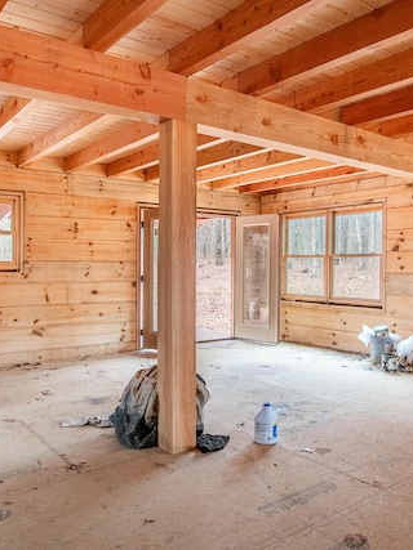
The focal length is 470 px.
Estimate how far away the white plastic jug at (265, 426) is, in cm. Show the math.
Endpoints: (266, 402), (265, 445)
Physical span ≈ 28.1 cm
Span in pixels = √((266 − 265)² + (445 − 402)²) = 43 px
Depth = focal length × physical span / span in pixels = 470 × 28.1 / 43 = 307.1 cm
